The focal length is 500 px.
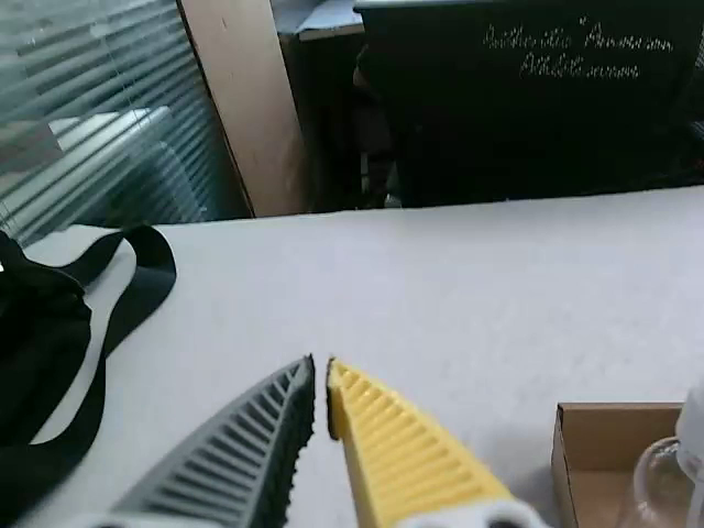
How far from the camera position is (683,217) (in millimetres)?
436

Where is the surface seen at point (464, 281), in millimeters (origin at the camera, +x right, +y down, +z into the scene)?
(94, 14, 419)

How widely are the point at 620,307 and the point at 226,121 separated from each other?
87.4cm

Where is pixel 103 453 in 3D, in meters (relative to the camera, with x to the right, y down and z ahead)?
(-0.171, 0.129, 0.341)

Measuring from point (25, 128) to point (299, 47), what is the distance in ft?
2.889

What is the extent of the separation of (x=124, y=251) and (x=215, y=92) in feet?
1.814

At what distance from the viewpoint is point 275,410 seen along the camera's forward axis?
101mm

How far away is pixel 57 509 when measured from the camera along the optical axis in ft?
1.024

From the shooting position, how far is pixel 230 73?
1.049 metres

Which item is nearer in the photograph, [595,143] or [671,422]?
[671,422]

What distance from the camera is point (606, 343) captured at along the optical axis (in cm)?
34.2

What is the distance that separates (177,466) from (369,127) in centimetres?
174.7

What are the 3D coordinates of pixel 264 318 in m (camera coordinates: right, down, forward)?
(-0.076, 0.046, 0.426)

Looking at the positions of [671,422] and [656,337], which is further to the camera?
[656,337]

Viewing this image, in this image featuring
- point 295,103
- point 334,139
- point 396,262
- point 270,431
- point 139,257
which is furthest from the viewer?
point 334,139

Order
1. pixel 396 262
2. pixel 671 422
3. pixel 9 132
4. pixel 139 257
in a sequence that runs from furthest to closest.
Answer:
pixel 9 132 → pixel 139 257 → pixel 396 262 → pixel 671 422

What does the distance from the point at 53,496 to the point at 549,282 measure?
0.385 metres

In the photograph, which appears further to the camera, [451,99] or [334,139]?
[334,139]

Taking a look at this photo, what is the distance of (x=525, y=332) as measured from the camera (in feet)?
1.186

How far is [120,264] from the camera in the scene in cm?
53.1

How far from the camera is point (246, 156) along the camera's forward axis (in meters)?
1.119

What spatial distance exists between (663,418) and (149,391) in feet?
1.113

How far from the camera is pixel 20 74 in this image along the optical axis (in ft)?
2.546
